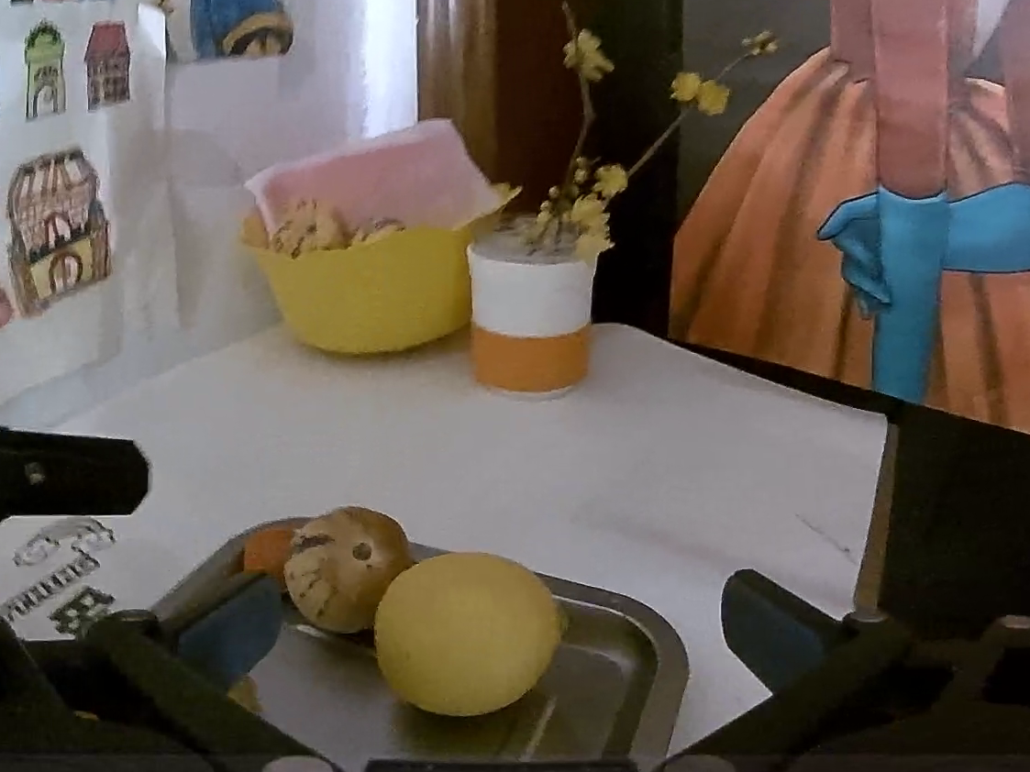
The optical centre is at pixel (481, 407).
**Question:** position of the yellow lemon wrt camera, x right, y down, z forward, units m?
**Answer:** [-0.009, 0.068, 0.205]

